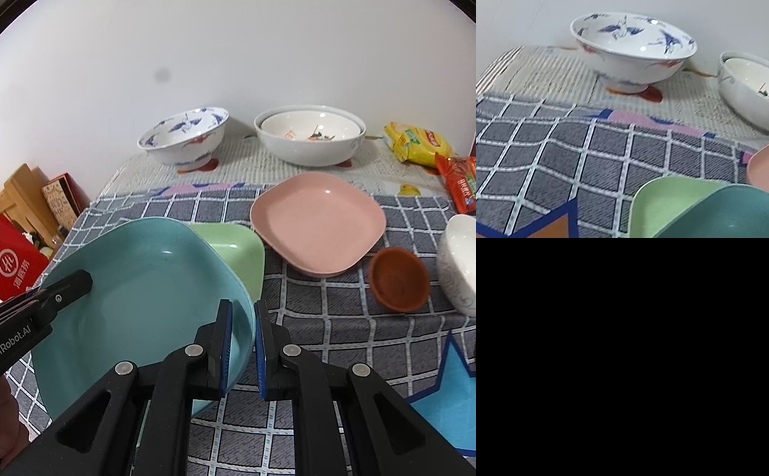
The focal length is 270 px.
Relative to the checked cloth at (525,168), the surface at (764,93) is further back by 9.2 in.
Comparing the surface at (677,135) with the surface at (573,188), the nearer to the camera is the surface at (573,188).
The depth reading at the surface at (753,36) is 18.3 in.
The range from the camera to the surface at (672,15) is 18.1 in.
